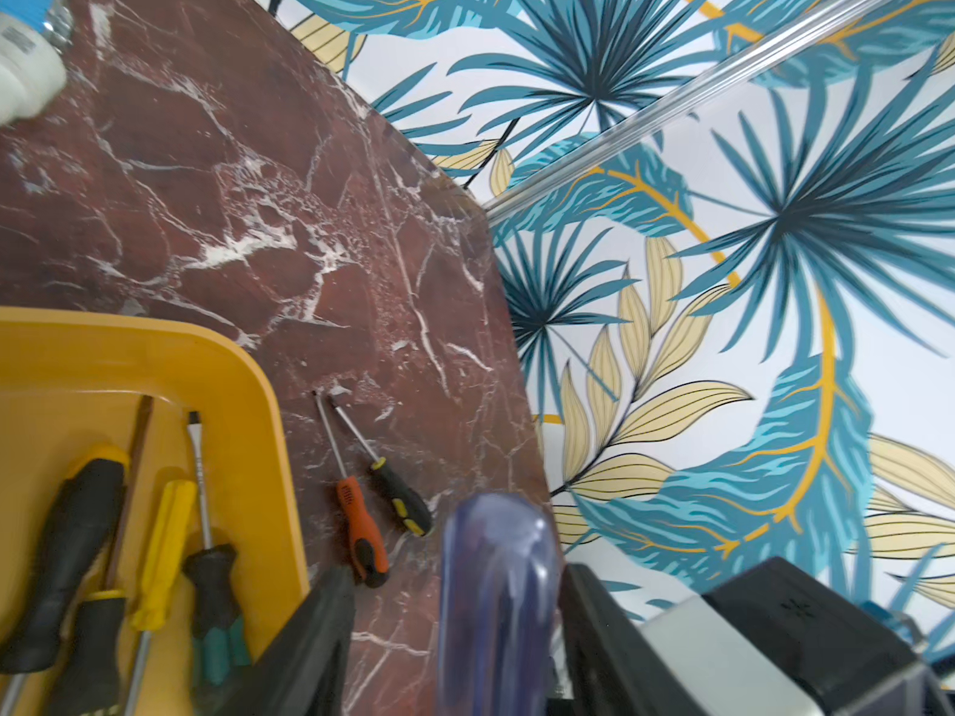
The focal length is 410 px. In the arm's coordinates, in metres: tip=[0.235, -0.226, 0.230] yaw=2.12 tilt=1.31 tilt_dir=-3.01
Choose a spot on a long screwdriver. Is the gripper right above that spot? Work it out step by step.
Long screwdriver: pixel (86, 689)
Where the gripper would land: (86, 619)
Offset right in the image: about 0.008 m
Offset up in the image: about -0.023 m
Image right, in the arm's axes = (cos(yaw), sin(yaw)) = (cos(2.12), sin(2.12)) = (-0.522, 0.853)
Image up, in the arm's axes = (-sin(yaw), cos(yaw)) = (-0.853, -0.522)
Move = offset right * image right + offset up * image up = 0.008 * (-0.522, 0.853) + (-0.023) * (-0.853, -0.522) = (0.015, 0.019) m
Target = tip + move = (0.235, -0.226) + (0.015, 0.019) = (0.250, -0.207) m
Length of the move = sqrt(0.015^2 + 0.019^2) = 0.024 m
Lined up (within 0.02 m)? 0.024 >= 0.02, so no
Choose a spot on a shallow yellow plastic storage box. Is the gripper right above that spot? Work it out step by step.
Shallow yellow plastic storage box: pixel (1, 386)
Where the gripper would land: (86, 619)
Offset right in the image: about -0.068 m
Offset up in the image: about 0.084 m
Image right, in the arm's axes = (cos(yaw), sin(yaw)) = (cos(2.12), sin(2.12)) = (-0.522, 0.853)
Image up, in the arm's axes = (-sin(yaw), cos(yaw)) = (-0.853, -0.522)
Move = offset right * image right + offset up * image up = -0.068 * (-0.522, 0.853) + 0.084 * (-0.853, -0.522) = (-0.036, -0.102) m
Target = tip + move = (0.235, -0.226) + (-0.036, -0.102) = (0.199, -0.328) m
Length of the move = sqrt((-0.036)^2 + (-0.102)^2) = 0.108 m
Lined up (within 0.02 m)? 0.108 >= 0.02, so no
